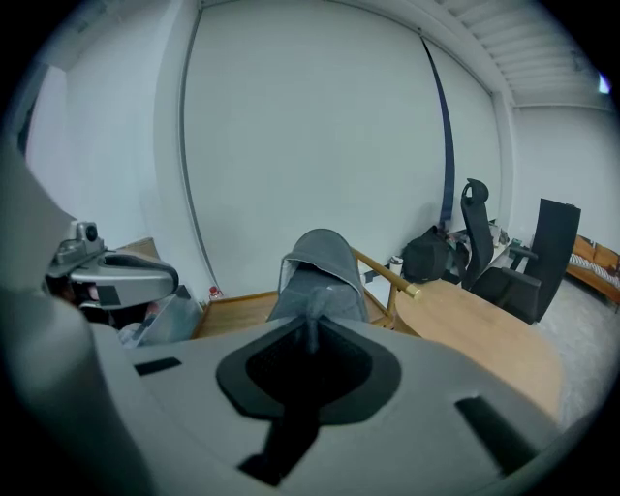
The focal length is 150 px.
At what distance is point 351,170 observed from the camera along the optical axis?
0.70 m

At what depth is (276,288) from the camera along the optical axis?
30.38 inches

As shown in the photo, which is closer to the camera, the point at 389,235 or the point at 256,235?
the point at 256,235

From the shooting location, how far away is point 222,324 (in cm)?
44.1

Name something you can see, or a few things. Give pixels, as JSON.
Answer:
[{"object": "slipper", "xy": [321, 272]}]

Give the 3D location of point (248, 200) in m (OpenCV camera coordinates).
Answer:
(-0.292, -0.202, 0.618)

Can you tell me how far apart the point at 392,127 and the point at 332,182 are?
55.2cm

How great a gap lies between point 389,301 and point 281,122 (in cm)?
84.6

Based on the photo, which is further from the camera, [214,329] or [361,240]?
[361,240]

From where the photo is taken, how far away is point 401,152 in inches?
29.16

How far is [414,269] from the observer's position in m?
0.87

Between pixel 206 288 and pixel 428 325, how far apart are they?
1073 mm

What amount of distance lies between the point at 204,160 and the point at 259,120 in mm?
303

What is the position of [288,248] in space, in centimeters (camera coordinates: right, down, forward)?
(-12.3, 2.2, 73.4)

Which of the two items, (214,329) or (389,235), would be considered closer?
(214,329)

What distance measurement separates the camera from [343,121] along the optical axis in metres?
0.61

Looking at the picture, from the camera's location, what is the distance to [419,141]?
2.438ft

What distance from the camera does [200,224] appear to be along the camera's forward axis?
575 millimetres
